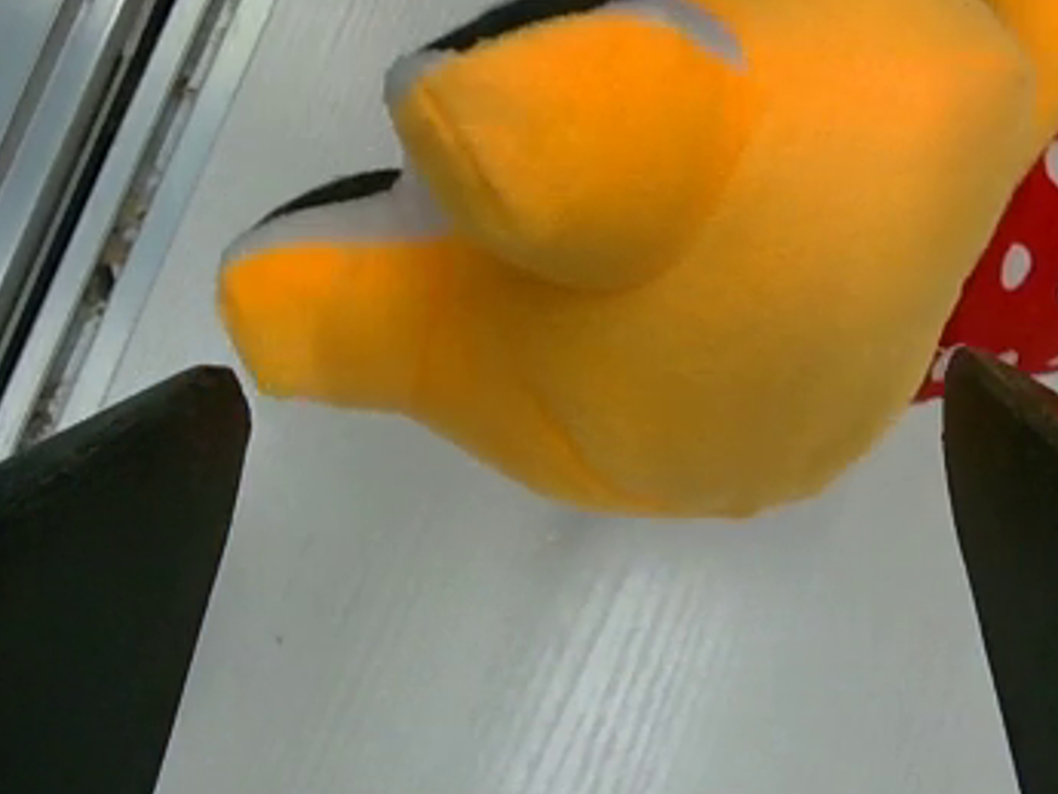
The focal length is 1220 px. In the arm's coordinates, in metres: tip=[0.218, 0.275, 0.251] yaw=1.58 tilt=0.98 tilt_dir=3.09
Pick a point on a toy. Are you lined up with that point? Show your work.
Toy: pixel (691, 209)
Where the gripper would land if it went straight down: (589, 388)
Error right in the picture ≈ 0.011 m
Error up in the picture ≈ 0.021 m
Picture right, in the arm's axes = (cos(yaw), sin(yaw)) = (cos(1.58), sin(1.58)) = (-0.009, 1.000)
Picture up, in the arm's axes = (-sin(yaw), cos(yaw)) = (-1.000, -0.009)
Move = error right × picture right + error up × picture up = 0.011 × (-0.009, 1.000) + 0.021 × (-1.000, -0.009) = (-0.021, 0.011) m
Goal = tip + move = (0.218, 0.275) + (-0.021, 0.011) = (0.197, 0.286) m
Length of the move = √((-0.021)² + 0.011²) = 0.024 m
Lined up (within 0.02 m)? 0.024 ≥ 0.02, so no
